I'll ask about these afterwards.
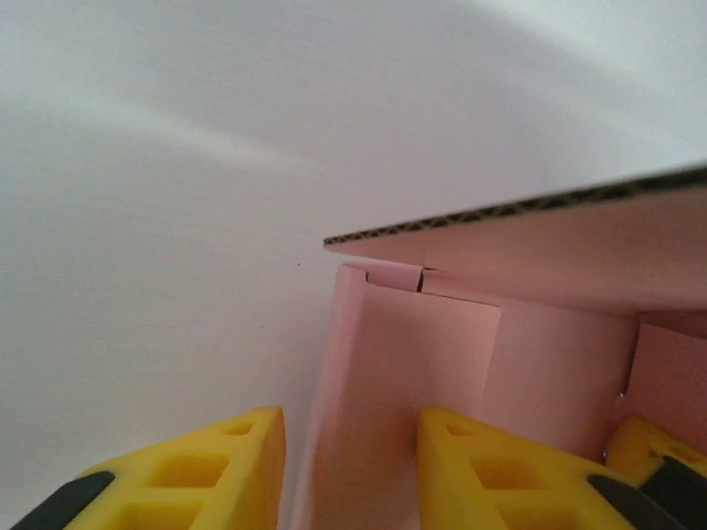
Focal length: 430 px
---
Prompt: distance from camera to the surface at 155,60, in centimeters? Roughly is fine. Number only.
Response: 14

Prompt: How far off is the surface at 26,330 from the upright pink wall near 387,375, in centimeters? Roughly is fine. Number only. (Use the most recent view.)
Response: 9

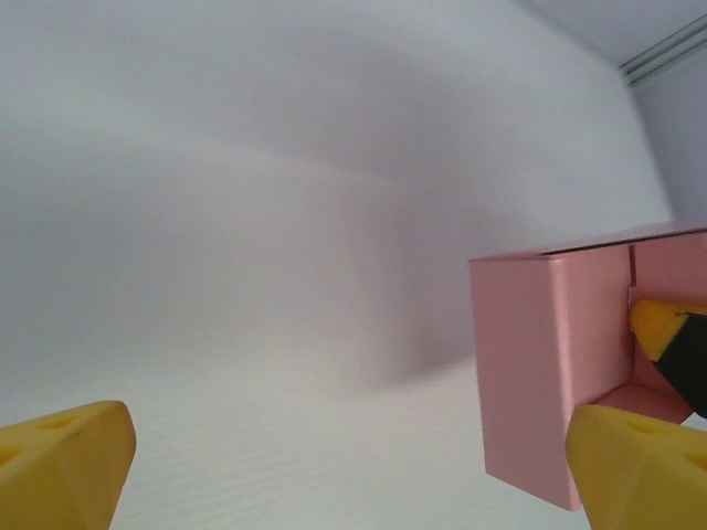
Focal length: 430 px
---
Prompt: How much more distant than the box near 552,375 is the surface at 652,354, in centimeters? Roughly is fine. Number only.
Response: 8

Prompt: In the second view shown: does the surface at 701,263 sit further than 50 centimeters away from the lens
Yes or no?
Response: no

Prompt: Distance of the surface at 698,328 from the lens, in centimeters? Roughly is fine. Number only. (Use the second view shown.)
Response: 22

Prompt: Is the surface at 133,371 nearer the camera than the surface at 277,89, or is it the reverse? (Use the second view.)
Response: surface at 133,371

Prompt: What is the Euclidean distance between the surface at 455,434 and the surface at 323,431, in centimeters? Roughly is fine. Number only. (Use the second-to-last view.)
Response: 3

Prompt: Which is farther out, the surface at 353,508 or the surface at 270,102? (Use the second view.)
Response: surface at 270,102

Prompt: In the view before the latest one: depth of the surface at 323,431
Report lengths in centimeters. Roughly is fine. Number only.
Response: 9

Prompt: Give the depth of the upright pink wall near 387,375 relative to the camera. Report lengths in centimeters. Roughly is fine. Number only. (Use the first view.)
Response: 9

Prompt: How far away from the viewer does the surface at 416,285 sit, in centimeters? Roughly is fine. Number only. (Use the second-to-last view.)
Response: 10

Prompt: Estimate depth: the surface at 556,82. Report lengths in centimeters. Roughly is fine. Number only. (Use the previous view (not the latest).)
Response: 25

